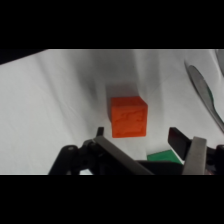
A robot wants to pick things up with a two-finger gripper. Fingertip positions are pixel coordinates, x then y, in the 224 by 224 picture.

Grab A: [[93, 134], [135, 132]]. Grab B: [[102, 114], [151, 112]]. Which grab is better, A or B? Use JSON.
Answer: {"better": "B", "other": "finger_hits_object"}

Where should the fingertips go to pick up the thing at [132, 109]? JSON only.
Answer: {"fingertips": [[104, 115], [148, 114]]}

